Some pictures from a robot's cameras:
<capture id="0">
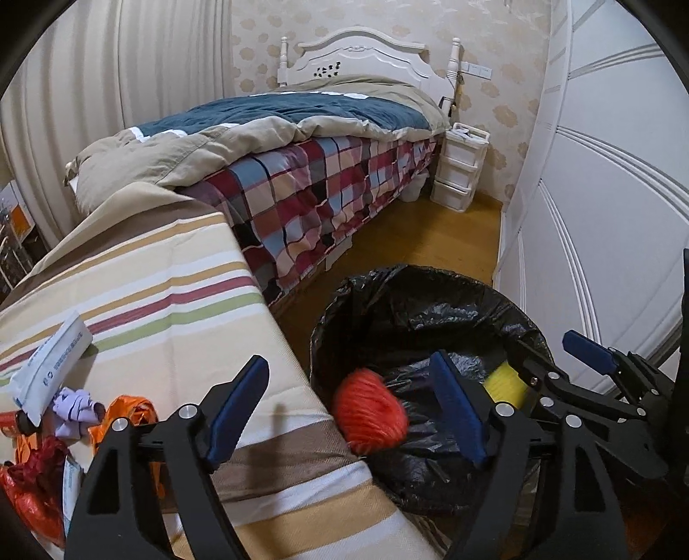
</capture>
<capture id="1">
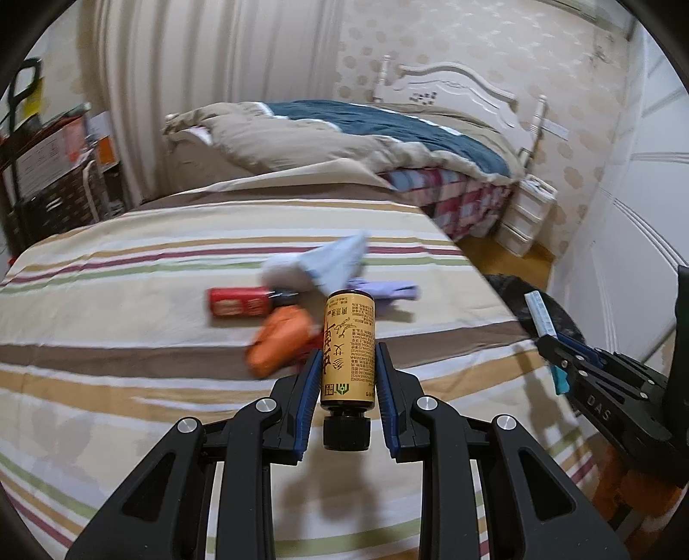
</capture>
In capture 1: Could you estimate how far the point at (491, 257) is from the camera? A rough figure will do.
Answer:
157 centimetres.
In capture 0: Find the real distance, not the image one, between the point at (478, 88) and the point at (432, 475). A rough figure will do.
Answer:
210 centimetres.
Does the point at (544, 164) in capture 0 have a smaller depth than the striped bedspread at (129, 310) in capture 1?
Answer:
No.
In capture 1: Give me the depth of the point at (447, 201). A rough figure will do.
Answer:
84 centimetres.
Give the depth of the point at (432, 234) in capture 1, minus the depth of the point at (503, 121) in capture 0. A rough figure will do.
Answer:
-100 centimetres.
